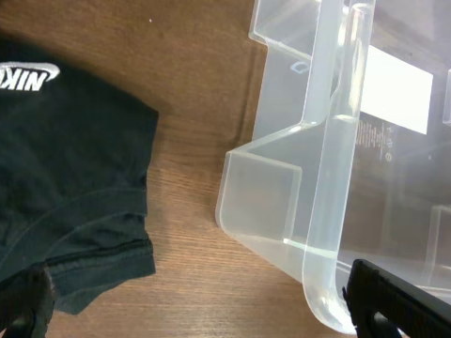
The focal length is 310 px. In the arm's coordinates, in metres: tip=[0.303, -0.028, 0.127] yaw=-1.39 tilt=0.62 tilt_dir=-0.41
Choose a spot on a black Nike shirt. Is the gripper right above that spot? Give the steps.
Black Nike shirt: pixel (15, 178)
Going straight down, the gripper lands at: (136, 227)
Gap right in the picture ≈ -0.070 m
Gap up in the picture ≈ 0.031 m
Picture right, in the arm's axes = (cos(yaw), sin(yaw)) = (cos(-1.39), sin(-1.39)) = (0.180, -0.984)
Picture up, in the arm's axes = (-sin(yaw), cos(yaw)) = (0.984, 0.180)
Move = gap right × picture right + gap up × picture up = -0.070 × (0.180, -0.984) + 0.031 × (0.984, 0.180) = (0.018, 0.074) m
Goal = tip + move = (0.303, -0.028) + (0.018, 0.074) = (0.321, 0.046) m
Distance to move = √(0.018² + 0.074²) = 0.076 m
Lined up (within 0.02 m)? 0.076 ≥ 0.02, so no
